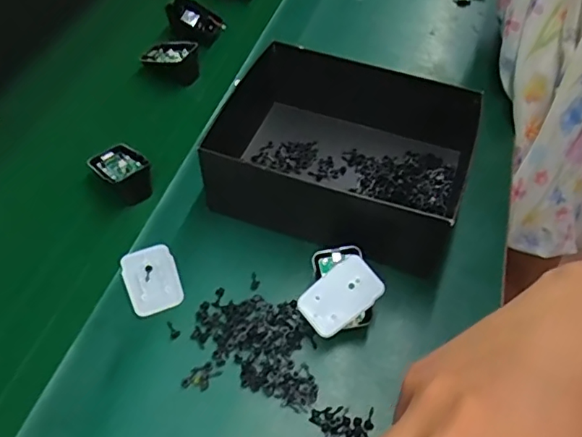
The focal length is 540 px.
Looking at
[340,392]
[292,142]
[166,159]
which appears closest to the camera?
[340,392]

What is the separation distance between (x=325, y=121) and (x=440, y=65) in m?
0.20

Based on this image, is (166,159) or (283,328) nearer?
(283,328)

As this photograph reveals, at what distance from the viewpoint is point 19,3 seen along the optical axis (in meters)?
1.71

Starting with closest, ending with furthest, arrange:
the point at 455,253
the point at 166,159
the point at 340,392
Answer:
the point at 340,392 < the point at 455,253 < the point at 166,159

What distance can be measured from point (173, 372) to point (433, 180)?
12.64 inches

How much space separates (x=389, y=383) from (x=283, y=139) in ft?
0.96

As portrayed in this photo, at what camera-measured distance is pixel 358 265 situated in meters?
0.46

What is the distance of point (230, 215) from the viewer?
529 millimetres

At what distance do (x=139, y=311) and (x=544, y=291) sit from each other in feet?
1.12

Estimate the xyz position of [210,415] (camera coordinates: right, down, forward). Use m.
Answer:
(-0.062, 0.152, 0.421)

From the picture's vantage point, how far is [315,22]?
0.78 m

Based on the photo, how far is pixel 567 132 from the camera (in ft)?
1.84

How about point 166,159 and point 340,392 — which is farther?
point 166,159

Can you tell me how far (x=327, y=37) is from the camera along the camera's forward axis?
30.38 inches

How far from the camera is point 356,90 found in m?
0.59

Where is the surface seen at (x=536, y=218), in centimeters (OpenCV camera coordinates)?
(28.5, 0.0, 61.0)

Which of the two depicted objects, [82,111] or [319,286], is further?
[82,111]

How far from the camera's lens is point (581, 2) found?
0.53m

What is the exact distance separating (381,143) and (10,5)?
157.5 centimetres

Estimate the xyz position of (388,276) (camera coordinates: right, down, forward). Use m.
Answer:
(0.091, 0.053, 0.495)

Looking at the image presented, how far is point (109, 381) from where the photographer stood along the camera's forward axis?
0.43m

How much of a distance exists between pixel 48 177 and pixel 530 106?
0.62 metres
